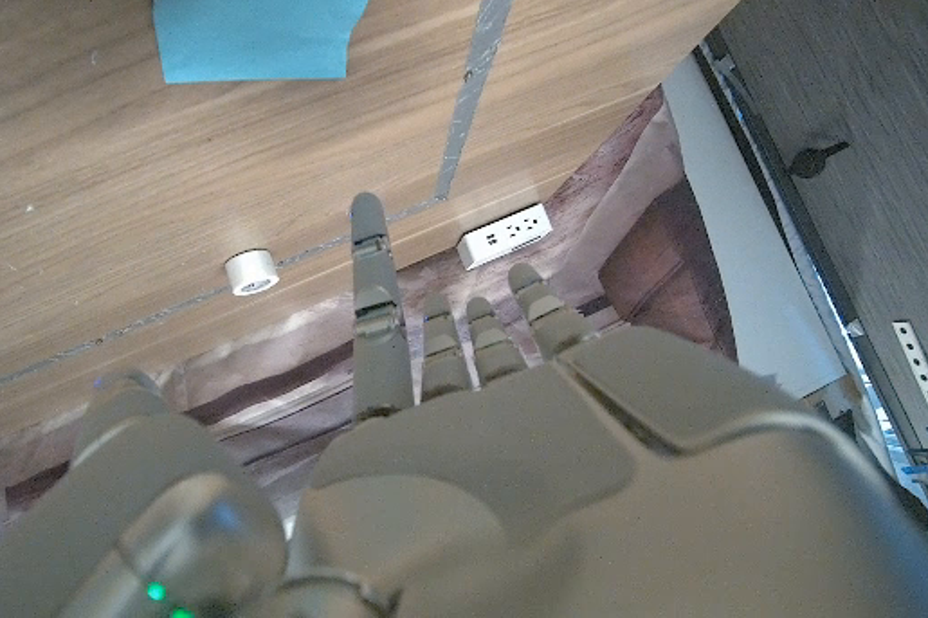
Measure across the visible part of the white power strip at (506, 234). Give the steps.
Actual span ≈ 14.7 cm
Edges: (459, 255), (547, 217)
Span in the image = √((547 − 459)² + (255 − 217)²) = 96 px
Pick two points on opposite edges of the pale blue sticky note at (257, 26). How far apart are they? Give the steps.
Actual span ≈ 7.1 cm
Edges: (155, 26), (354, 26)
Span in the image = 354 − 155 = 199 px
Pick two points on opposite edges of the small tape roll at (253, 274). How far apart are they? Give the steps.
Actual span ≈ 3.9 cm
Edges: (230, 279), (274, 264)
Span in the image = √((274 − 230)² + (279 − 264)²) = 46 px
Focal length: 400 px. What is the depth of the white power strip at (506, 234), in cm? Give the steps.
Distance from the camera = focal length × actual span ÷ span in the image = 400 × 14.7 ÷ 96 = 61.2 cm
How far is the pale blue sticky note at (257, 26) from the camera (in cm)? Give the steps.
Distance from the camera = focal length × actual span ÷ span in the image = 400 × 7.1 ÷ 199 = 14.3 cm
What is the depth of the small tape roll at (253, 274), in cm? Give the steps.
Distance from the camera = focal length × actual span ÷ span in the image = 400 × 3.9 ÷ 46 = 33.9 cm
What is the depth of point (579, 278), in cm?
69.1
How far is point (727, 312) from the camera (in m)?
0.63
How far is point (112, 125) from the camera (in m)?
0.17
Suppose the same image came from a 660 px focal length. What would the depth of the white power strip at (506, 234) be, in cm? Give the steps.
Distance from the camera = focal length × actual span ÷ span in the image = 660 × 14.7 ÷ 96 = 101.1 cm
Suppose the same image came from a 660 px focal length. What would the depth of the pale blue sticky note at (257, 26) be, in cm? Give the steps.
Distance from the camera = focal length × actual span ÷ span in the image = 660 × 7.1 ÷ 199 = 23.5 cm
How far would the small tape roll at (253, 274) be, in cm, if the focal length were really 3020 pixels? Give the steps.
Distance from the camera = focal length × actual span ÷ span in the image = 3020 × 3.9 ÷ 46 = 256.0 cm
